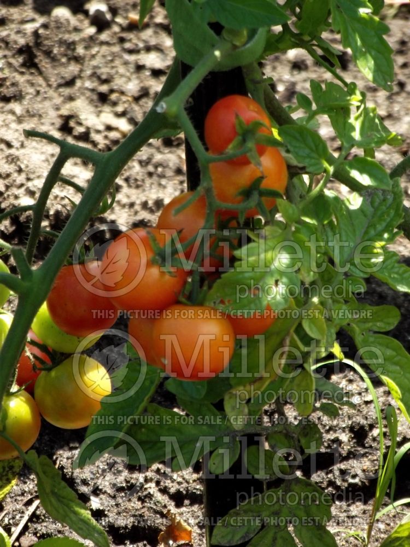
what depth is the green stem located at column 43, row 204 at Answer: It's 53.0 cm away.
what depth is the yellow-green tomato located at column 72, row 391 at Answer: It's 55.4 cm away.
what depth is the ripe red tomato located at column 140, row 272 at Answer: It's 45.1 cm away.
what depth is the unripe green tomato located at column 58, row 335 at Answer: It's 56.3 cm away.
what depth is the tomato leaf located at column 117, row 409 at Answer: It's 49.7 cm away.
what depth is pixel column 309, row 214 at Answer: It's 47.3 cm away.
